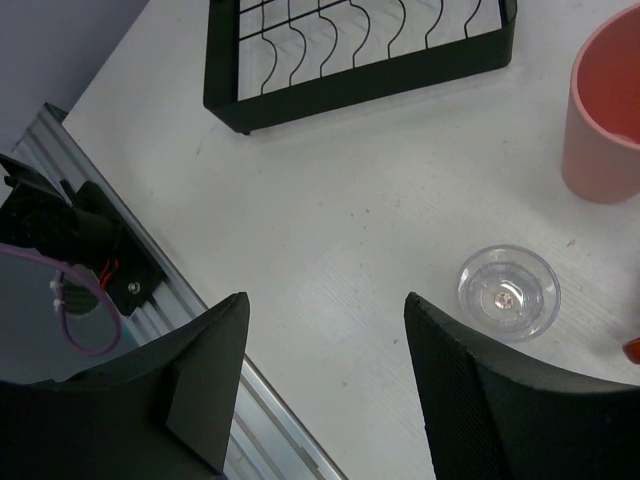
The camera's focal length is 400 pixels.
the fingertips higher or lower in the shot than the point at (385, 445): Higher
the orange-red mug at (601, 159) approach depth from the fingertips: 0.097 m
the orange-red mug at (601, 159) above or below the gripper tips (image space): Above
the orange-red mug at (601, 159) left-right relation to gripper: Right
